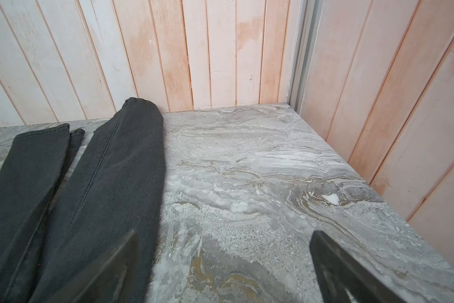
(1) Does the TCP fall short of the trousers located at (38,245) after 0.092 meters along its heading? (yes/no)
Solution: No.
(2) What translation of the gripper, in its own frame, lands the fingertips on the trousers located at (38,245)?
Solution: 0.211 meters to the left, 0.101 meters down, 0.066 meters forward.
